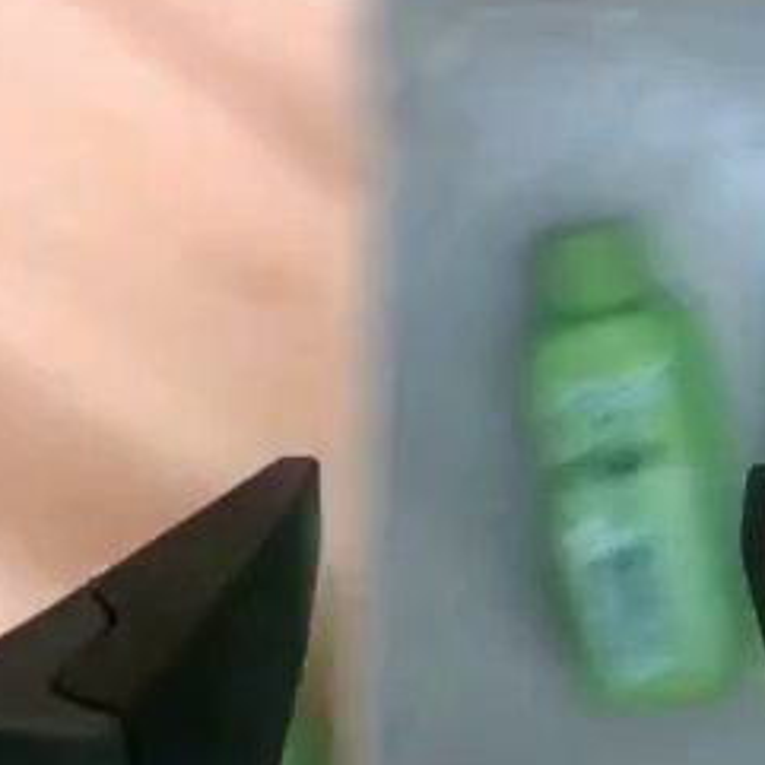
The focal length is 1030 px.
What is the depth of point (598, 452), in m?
0.20
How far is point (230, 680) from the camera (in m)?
0.07
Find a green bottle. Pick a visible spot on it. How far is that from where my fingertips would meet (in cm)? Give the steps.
Where the fingertips would meet: pixel (533, 503), depth ≈ 10.9 cm
Green bottle: pixel (620, 388), depth ≈ 19.4 cm
Forward = object depth - fingertip depth = 19.4 - 10.9 = 8.5 cm
Right of the fingertips ≈ 2.5 cm
Down from the fingertips ≈ -0.7 cm
Distance = √(forward² + right² + down²) = √(8.5² + 2.5² + (-0.7)²) = 8.9 cm
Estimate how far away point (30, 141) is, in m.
0.21
